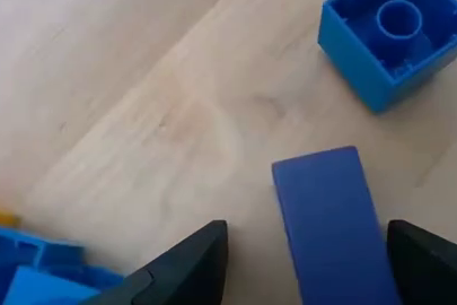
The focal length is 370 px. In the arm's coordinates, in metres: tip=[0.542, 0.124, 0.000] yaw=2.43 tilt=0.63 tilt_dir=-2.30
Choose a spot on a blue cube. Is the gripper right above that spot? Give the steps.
Blue cube: pixel (397, 33)
Spot straight below the gripper: (304, 241)
Error right in the picture ≈ 0.028 m
Error up in the picture ≈ 0.058 m
Picture right, in the arm's axes = (cos(yaw), sin(yaw)) = (cos(2.43), sin(2.43)) = (-0.757, 0.653)
Picture up, in the arm's axes = (-sin(yaw), cos(yaw)) = (-0.653, -0.757)
Move = error right · picture right + error up · picture up = 0.028 · (-0.757, 0.653) + 0.058 · (-0.653, -0.757) = (-0.059, -0.026) m
New position = tip + move = (0.542, 0.124) + (-0.059, -0.026) = (0.483, 0.098) m
Length of the move = √((-0.059)² + (-0.026)²) = 0.064 m
Lined up (within 0.02 m)? 0.064 ≥ 0.02, so no
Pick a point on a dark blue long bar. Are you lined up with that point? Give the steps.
Dark blue long bar: pixel (341, 264)
Spot straight below the gripper: (304, 241)
Error right in the picture ≈ 0.008 m
Error up in the picture ≈ -0.008 m
Picture right, in the arm's axes = (cos(yaw), sin(yaw)) = (cos(2.43), sin(2.43)) = (-0.757, 0.653)
Picture up, in the arm's axes = (-sin(yaw), cos(yaw)) = (-0.653, -0.757)
Move = error right · picture right + error up · picture up = 0.008 · (-0.757, 0.653) + (-0.008) · (-0.653, -0.757) = (-0.001, 0.011) m
New position = tip + move = (0.542, 0.124) + (-0.001, 0.011) = (0.541, 0.135) m
Length of the move = √((-0.001)² + 0.011²) = 0.011 m
Lined up (within 0.02 m)? 0.011 < 0.02, so yes
